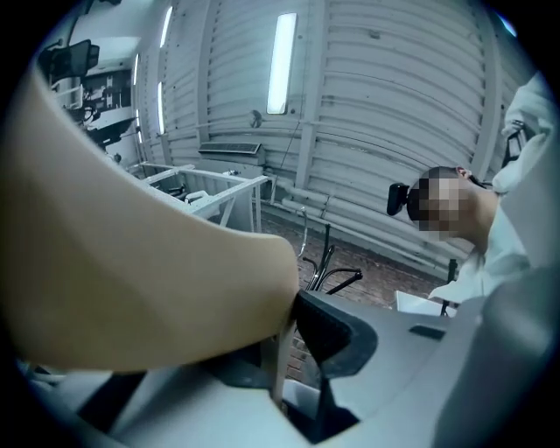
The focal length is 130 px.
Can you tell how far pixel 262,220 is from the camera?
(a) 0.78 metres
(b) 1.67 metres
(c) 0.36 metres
(b) 1.67 metres

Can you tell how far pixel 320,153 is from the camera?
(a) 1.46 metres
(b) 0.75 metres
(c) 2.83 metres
(a) 1.46 metres

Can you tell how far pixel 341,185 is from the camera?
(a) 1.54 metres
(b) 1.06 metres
(a) 1.54 metres

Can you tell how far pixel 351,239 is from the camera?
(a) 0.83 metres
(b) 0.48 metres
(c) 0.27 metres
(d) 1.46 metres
(d) 1.46 metres

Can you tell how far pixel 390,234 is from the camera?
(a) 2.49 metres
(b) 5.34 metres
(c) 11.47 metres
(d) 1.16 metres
(d) 1.16 metres

